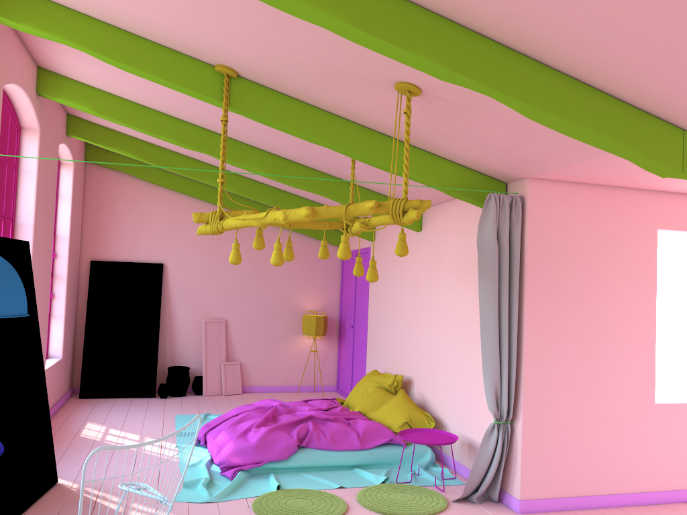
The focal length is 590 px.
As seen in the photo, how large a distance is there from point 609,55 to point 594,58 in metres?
0.08

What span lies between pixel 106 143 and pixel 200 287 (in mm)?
3059

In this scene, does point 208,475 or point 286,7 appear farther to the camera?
point 208,475

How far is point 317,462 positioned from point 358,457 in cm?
45

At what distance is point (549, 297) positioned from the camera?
17.4 feet

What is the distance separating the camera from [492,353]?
524 centimetres

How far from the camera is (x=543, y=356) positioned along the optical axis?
5.26m

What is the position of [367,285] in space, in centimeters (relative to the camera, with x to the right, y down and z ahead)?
(39, 33, 946)

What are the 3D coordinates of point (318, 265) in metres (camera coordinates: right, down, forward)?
(-0.46, 0.03, 10.92)

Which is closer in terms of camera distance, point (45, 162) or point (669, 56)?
point (669, 56)

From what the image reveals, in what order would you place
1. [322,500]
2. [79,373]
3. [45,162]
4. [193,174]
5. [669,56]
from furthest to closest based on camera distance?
[79,373], [193,174], [45,162], [322,500], [669,56]

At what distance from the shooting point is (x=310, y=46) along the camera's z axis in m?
4.03

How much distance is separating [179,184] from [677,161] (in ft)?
26.8

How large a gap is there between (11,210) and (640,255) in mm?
6462

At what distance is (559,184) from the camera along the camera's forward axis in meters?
5.36

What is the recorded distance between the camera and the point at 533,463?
520 centimetres

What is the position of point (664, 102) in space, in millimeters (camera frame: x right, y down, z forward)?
(1840, -929, 3409)

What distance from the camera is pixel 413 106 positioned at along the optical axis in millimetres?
4506

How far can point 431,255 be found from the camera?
7179mm

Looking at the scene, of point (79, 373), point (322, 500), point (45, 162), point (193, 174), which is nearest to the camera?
point (322, 500)

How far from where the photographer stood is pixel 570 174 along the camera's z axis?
5.08 m

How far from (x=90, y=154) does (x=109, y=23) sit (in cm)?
563

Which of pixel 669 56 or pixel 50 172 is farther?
pixel 50 172
